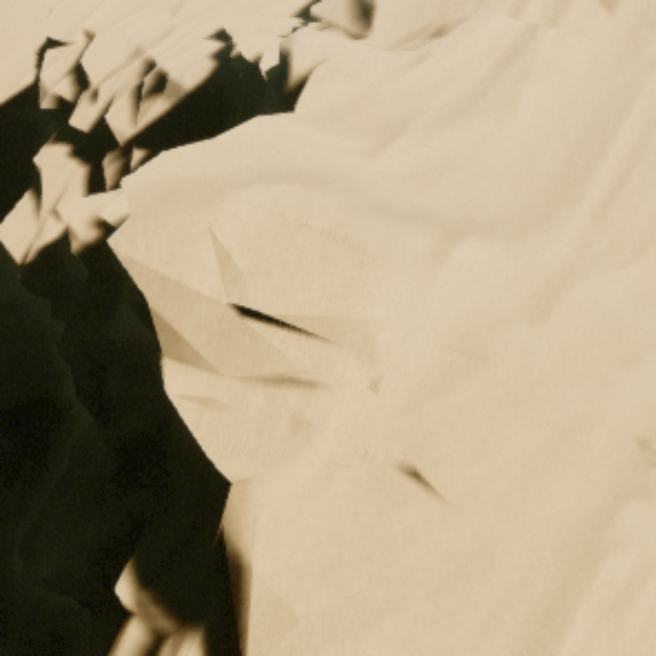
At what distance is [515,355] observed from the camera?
6734 millimetres

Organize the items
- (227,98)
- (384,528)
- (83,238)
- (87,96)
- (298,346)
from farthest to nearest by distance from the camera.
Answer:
1. (87,96)
2. (227,98)
3. (83,238)
4. (384,528)
5. (298,346)

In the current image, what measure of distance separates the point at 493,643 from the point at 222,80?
27.9 feet

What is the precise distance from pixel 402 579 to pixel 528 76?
18.4 ft

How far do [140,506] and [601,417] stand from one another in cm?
458

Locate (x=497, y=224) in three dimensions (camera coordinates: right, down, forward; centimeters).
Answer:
(164, -103, 715)

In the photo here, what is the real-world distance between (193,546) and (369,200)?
11.5ft

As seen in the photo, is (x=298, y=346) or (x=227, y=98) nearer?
(x=298, y=346)

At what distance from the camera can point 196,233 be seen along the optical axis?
468cm

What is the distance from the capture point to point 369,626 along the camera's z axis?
544 centimetres

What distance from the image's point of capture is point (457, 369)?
20.9 ft

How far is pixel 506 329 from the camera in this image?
6546mm

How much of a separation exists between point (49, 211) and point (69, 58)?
12.7 feet

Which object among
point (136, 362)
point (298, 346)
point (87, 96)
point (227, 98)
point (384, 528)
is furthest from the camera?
point (87, 96)

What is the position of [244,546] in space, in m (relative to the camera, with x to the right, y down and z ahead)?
(-0.66, 1.66, 5.48)

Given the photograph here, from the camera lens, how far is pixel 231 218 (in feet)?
15.7

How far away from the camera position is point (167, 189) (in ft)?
15.4

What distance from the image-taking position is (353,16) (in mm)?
9230

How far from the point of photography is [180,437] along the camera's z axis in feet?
23.3

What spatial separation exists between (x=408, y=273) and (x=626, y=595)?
10.4 ft

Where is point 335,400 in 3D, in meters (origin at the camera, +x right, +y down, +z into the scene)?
(0.04, 0.58, 5.85)

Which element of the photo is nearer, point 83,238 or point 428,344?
point 428,344

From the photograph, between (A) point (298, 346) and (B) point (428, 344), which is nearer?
(A) point (298, 346)
